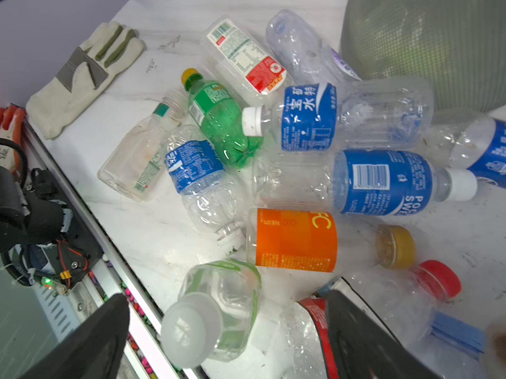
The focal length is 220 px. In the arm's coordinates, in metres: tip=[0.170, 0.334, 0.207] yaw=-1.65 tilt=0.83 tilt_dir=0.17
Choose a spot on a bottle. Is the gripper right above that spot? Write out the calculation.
Bottle: at (208, 319)
Spot straight below the gripper: (251, 280)
Gap right in the image ≈ -0.017 m
Gap up in the image ≈ -0.014 m
Image right, in the arm's axes = (cos(yaw), sin(yaw)) = (cos(-1.65), sin(-1.65)) = (-0.079, -0.997)
Image up, in the arm's axes = (-sin(yaw), cos(yaw)) = (0.997, -0.079)
Move = gap right · image right + gap up · image up = -0.017 · (-0.079, -0.997) + (-0.014) · (0.997, -0.079) = (-0.013, 0.018) m
Goal = tip + move = (0.170, 0.334) + (-0.013, 0.018) = (0.157, 0.352) m
Distance to move = √((-0.013)² + 0.018²) = 0.022 m
Lined up (within 0.02 m)? 0.022 ≥ 0.02, so no
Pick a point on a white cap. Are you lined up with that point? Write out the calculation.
White cap: at (463, 190)
Spot straight below the gripper: (251, 280)
Gap right in the image ≈ 0.197 m
Gap up in the image ≈ 0.072 m
Image right, in the arm's axes = (cos(yaw), sin(yaw)) = (cos(-1.65), sin(-1.65)) = (-0.079, -0.997)
Image up, in the arm's axes = (-sin(yaw), cos(yaw)) = (0.997, -0.079)
Move = gap right · image right + gap up · image up = 0.197 · (-0.079, -0.997) + 0.072 · (0.997, -0.079) = (0.056, -0.202) m
Goal = tip + move = (0.170, 0.334) + (0.056, -0.202) = (0.226, 0.132) m
Distance to move = √(0.056² + (-0.202)²) = 0.210 m
Lined up (within 0.02 m)? 0.210 ≥ 0.02, so no
